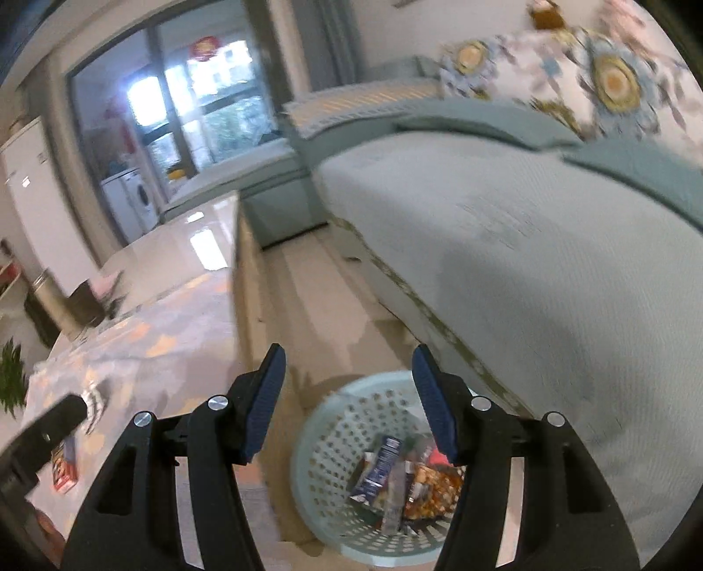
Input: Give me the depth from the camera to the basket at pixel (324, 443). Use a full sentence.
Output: The image puts the basket at pixel (324, 443) at a depth of 0.342 m.
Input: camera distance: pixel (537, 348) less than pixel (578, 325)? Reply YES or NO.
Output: NO
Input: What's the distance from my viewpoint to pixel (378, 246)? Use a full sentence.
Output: Pixel (378, 246) is at a depth of 0.633 m.
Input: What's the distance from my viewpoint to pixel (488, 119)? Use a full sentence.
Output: Pixel (488, 119) sits 0.543 m from the camera.
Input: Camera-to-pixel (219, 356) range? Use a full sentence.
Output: The image puts pixel (219, 356) at a depth of 0.262 m.
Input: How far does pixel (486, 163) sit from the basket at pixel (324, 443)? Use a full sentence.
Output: A straight line from the basket at pixel (324, 443) to pixel (486, 163) would be 0.570 m long.
